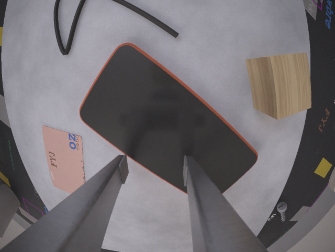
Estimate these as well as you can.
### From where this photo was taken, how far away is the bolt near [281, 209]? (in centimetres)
14.5 cm.

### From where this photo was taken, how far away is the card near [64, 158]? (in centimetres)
13.3 cm.

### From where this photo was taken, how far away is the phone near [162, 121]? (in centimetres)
11.0 cm.

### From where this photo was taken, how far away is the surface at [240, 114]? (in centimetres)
11.5 cm.

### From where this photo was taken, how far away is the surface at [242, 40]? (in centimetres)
9.6 cm.

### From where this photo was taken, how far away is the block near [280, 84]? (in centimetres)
7.4 cm.

